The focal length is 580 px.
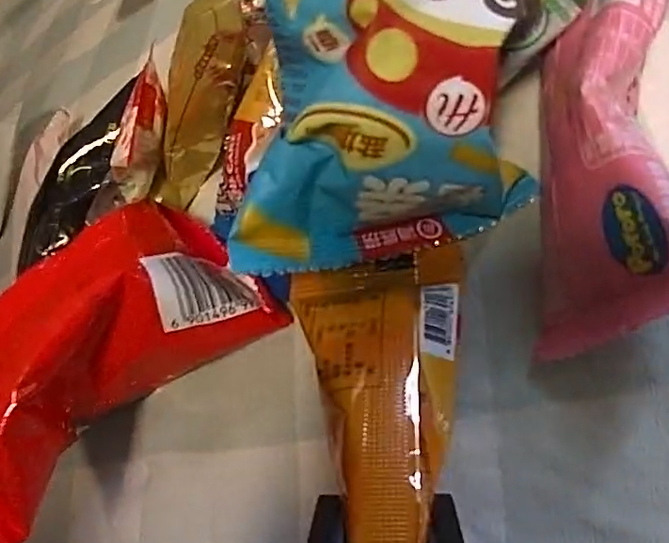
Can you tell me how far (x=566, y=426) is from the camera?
105mm

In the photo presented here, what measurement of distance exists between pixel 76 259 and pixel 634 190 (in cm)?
13.6

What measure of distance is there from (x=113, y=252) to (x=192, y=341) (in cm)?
3.3

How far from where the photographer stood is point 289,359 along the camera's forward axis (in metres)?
0.146

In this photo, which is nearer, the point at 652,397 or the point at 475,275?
the point at 652,397

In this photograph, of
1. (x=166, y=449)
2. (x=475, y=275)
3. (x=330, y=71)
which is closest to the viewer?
(x=330, y=71)

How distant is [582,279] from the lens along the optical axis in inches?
3.84

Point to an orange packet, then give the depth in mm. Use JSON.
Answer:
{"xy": [391, 430], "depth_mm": 105}

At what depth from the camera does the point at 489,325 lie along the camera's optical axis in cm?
12.3

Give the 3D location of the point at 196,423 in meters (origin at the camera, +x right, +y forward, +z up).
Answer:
(-0.040, 0.155, -0.042)

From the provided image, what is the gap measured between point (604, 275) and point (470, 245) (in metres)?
0.043

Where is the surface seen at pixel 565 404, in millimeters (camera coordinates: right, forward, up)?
(46, 107, -26)

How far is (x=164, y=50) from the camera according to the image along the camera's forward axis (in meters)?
0.261

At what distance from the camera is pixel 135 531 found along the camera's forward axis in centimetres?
15.3

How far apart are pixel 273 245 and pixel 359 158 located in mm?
23

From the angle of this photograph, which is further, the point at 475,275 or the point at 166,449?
the point at 166,449

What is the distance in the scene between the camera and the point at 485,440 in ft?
0.369

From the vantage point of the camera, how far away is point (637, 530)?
3.52 inches
